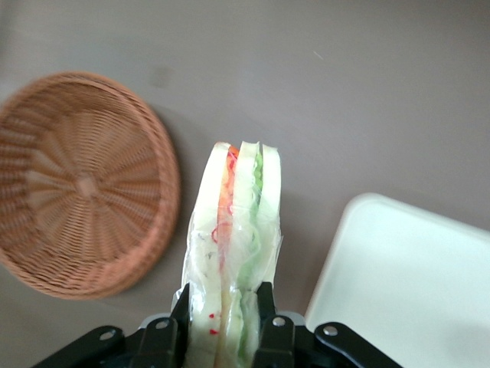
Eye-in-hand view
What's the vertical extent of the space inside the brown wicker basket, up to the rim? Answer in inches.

About 1.8 inches

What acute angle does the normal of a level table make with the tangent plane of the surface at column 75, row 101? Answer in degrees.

About 27°

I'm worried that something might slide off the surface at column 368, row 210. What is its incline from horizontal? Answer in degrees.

About 2°

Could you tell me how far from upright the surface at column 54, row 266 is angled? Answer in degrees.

About 37°

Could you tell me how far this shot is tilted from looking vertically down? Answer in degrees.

About 9°

